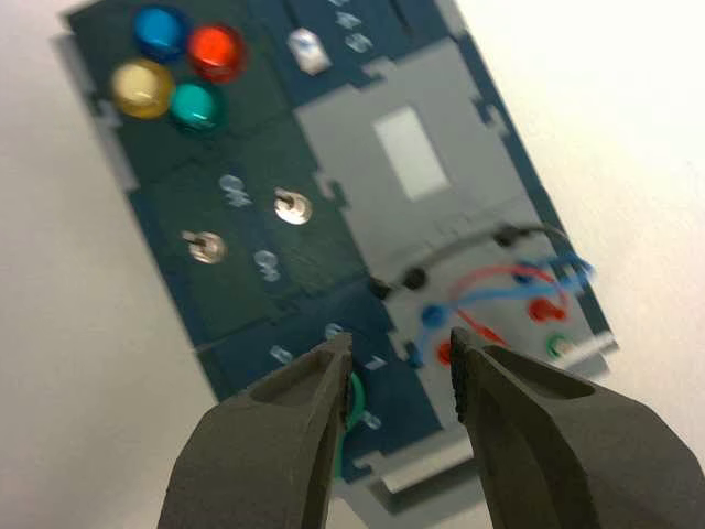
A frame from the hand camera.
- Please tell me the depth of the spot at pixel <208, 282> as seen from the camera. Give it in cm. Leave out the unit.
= 26.8
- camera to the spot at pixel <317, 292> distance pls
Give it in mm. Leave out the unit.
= 264
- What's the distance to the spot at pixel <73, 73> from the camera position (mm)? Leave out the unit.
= 275
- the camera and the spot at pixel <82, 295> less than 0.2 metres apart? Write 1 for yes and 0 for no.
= 0
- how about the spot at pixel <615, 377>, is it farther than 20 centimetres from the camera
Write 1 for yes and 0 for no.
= 1
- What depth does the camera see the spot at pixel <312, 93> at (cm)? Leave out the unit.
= 26.6
